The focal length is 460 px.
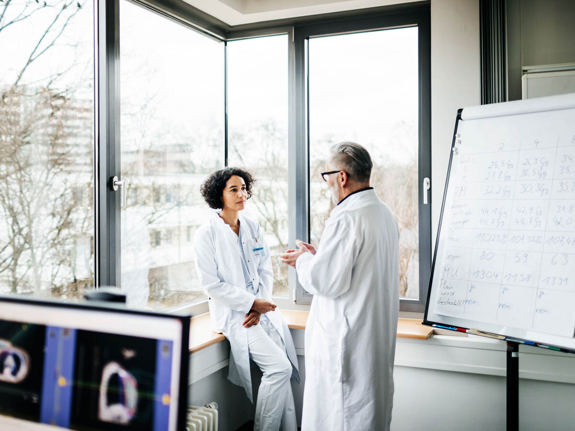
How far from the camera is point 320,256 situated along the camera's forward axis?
205 cm

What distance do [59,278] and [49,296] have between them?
0.09 metres

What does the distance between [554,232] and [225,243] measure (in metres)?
1.66

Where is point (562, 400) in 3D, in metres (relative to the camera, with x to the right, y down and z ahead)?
(1.47, 0.99, 2.44)

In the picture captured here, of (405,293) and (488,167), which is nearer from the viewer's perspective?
(488,167)

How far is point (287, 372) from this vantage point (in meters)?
2.59

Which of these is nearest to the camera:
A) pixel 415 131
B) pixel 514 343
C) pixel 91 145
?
pixel 514 343

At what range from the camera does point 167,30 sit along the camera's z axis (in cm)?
293

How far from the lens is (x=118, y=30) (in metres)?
2.53

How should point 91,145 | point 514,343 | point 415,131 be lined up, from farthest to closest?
point 415,131 > point 91,145 > point 514,343

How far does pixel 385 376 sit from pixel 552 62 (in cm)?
204

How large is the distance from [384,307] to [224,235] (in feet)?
3.42

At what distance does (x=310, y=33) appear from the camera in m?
3.33

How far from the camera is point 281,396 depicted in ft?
8.45

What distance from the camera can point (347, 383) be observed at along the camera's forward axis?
2.04 m

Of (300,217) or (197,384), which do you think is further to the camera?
(300,217)

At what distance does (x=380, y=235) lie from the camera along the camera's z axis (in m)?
2.05

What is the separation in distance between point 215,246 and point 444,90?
1.70 m

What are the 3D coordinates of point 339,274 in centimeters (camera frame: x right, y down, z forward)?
(23, 26, 200)

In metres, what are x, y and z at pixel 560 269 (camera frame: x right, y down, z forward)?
(1.10, 0.22, 1.83)

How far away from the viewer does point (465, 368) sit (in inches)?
102

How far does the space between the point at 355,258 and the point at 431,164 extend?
1.30m
